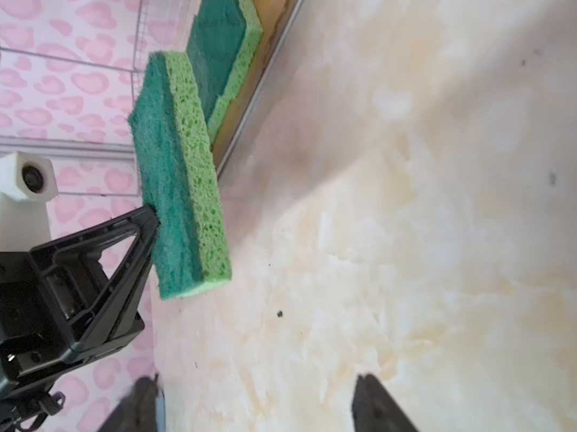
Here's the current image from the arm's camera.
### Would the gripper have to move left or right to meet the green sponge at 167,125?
Left

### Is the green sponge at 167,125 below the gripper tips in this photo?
No

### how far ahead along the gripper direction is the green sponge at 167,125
4.6 inches

